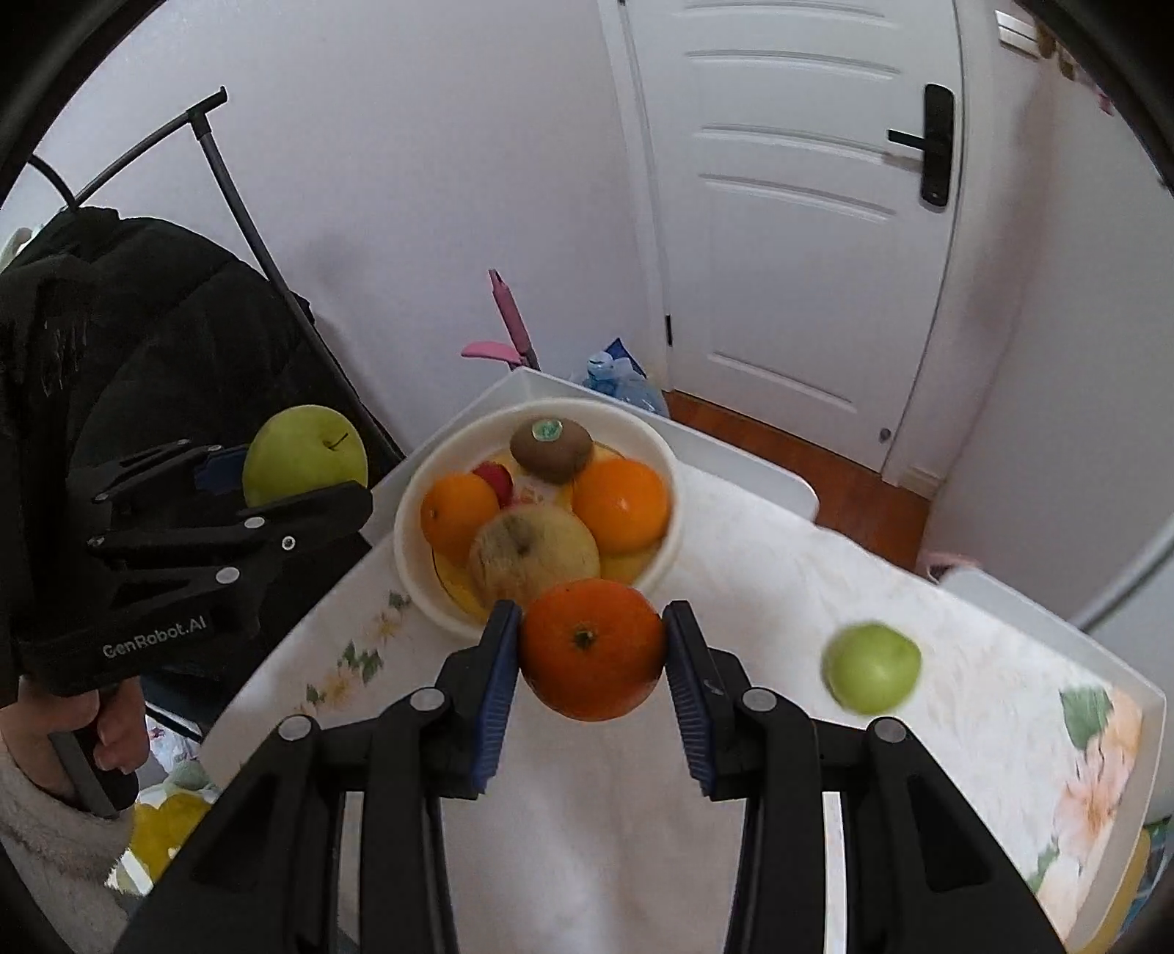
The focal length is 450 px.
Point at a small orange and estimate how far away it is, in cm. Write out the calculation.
Location: (621, 498)
Endpoints: (596, 462), (650, 545)
Size in pixels = sqrt((650 - 596)^2 + (545 - 462)^2) = 99 px
Real size: about 5.9 cm
Distance from the camera = focal length * real size / size in pixels = 450 * 5.9 / 99 = 26.8 cm
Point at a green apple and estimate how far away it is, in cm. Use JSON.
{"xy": [307, 448], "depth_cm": 14.0}
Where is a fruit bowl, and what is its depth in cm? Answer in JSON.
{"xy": [621, 432], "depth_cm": 32.8}
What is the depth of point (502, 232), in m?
0.778
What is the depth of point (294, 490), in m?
0.138
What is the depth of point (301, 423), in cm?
14.1
